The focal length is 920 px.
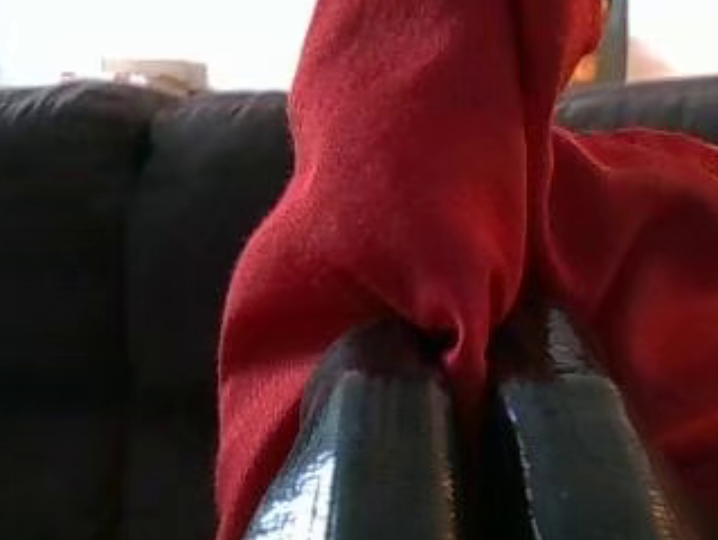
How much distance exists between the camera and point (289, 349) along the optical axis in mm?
100

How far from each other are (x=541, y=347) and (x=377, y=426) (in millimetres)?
20

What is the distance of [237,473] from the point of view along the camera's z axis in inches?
4.05

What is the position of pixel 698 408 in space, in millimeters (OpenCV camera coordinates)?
(38, 16, 102)

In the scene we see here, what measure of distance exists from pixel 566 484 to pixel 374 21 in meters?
0.05

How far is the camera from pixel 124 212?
580 mm

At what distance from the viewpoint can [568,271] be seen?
104 millimetres

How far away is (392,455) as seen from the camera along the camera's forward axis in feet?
0.21

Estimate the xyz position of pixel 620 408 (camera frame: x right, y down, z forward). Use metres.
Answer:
(0.020, 0.010, 0.068)

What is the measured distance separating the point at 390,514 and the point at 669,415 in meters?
0.05

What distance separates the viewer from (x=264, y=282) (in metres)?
0.10

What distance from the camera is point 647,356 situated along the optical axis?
4.11 inches

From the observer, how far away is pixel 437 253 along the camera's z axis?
0.08 metres

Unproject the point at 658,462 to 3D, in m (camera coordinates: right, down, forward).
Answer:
(0.021, 0.014, 0.064)

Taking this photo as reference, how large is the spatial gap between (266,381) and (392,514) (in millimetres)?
45

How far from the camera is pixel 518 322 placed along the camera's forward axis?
3.35 inches
